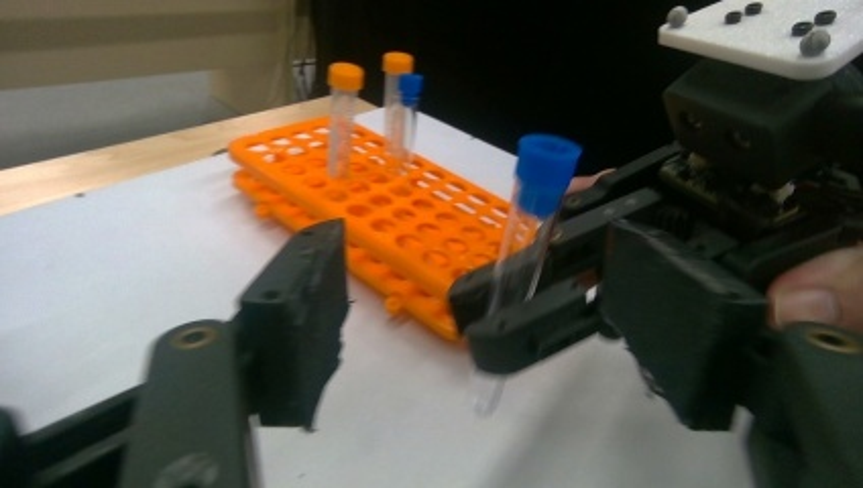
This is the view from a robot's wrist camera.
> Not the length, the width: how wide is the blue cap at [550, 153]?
1.4cm
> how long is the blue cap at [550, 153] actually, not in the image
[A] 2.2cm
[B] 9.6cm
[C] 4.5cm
[A] 2.2cm
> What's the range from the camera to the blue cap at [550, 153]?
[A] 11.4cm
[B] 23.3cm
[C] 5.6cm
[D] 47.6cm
[A] 11.4cm
